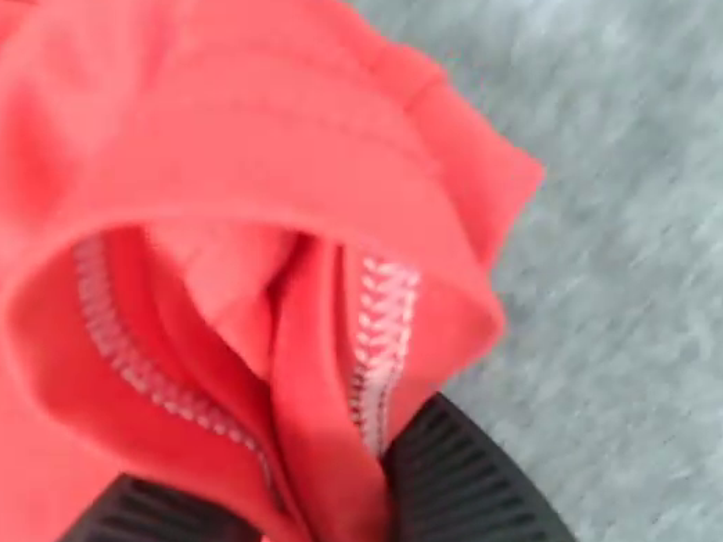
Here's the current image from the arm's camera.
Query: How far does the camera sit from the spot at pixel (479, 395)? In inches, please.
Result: approximately 5.8 inches
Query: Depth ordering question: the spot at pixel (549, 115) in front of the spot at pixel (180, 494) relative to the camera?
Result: nope
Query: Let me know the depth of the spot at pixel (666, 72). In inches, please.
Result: approximately 5.4 inches
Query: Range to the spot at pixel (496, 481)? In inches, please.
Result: approximately 3.7 inches
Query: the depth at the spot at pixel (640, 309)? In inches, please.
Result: approximately 5.9 inches
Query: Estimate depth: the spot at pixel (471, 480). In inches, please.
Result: approximately 3.7 inches
